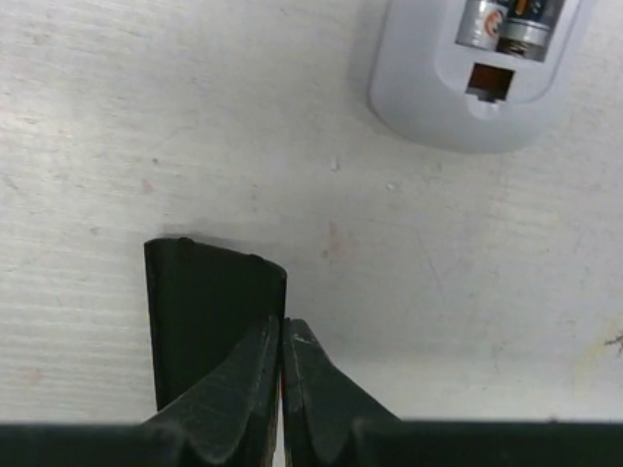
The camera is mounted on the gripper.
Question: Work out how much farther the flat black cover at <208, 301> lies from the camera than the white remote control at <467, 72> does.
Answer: It's 32 mm deeper.

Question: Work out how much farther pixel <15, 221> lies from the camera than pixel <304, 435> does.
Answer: It's 77 mm deeper.

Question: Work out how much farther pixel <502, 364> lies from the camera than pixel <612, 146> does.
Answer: It's 25 mm deeper.

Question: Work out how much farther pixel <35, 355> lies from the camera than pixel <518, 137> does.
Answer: It's 28 mm deeper.

